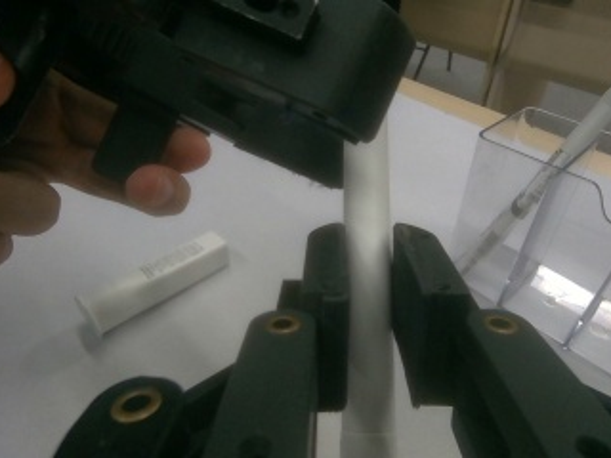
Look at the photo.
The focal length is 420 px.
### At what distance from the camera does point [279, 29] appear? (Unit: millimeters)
It's 73 mm away.

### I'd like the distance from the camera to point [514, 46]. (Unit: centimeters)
Roughly 152.9 cm from the viewpoint.

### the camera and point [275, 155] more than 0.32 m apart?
No.

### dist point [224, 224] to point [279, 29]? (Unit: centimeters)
It comes to 25.3 cm.

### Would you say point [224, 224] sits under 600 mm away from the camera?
Yes.

